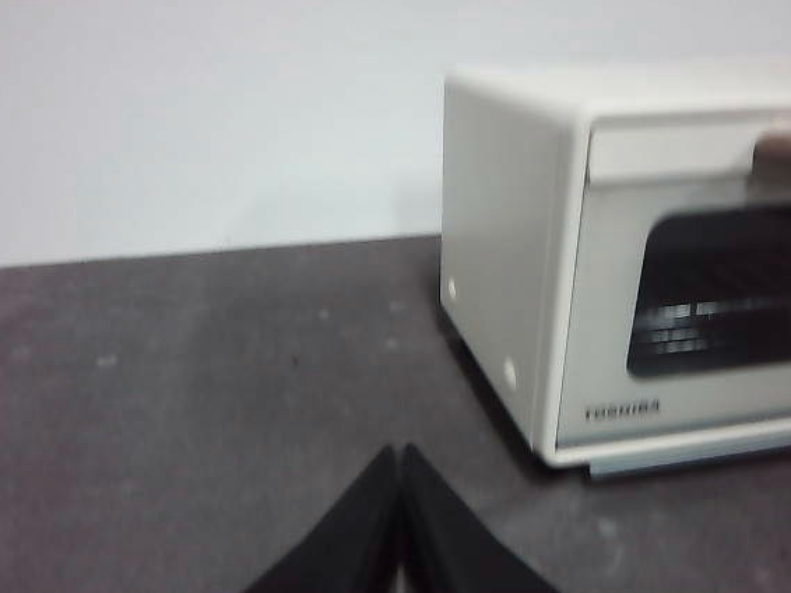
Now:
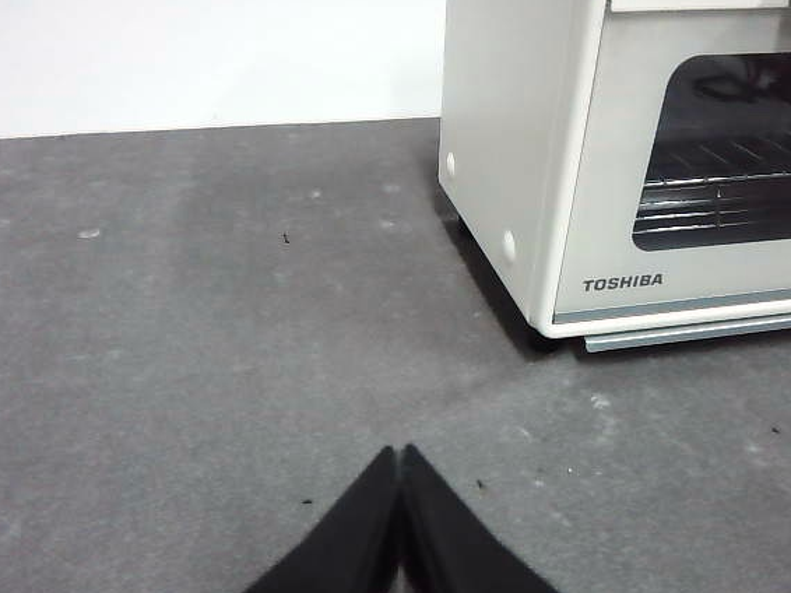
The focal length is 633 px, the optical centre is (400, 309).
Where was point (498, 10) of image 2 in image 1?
[490, 162]
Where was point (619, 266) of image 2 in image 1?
[617, 396]
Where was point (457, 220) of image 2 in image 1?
[460, 341]
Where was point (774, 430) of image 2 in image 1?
[783, 554]
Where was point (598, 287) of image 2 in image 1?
[598, 416]
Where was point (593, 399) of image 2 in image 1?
[600, 525]
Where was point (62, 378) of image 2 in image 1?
[76, 513]
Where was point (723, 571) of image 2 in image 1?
out of view
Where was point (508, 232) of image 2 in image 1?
[508, 361]
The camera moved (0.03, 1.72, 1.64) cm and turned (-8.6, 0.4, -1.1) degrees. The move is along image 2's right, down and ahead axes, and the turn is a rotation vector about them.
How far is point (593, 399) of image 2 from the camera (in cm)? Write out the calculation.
Match in image 1: (600, 525)
Lens distortion: small
Without the rotation = (600, 525) rotated by (8.6, -0.4, 1.1) degrees = (584, 427)
Shift in y = 427 - 399 = 28 px
Pixels from centre = 427 - 309 = 118 px
Depth = (focal length · move down - pixels from centre · move ahead) / shift = (633 · 1.72 - 118 · 1.64) / 28 = (1088.76 - 193.52) / 28 = 895.24 / 28 = 32.0 cm
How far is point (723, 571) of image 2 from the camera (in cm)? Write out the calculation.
Match in image 1: out of view, so can't triangulate
Estimated depth ≈ 24.0 cm
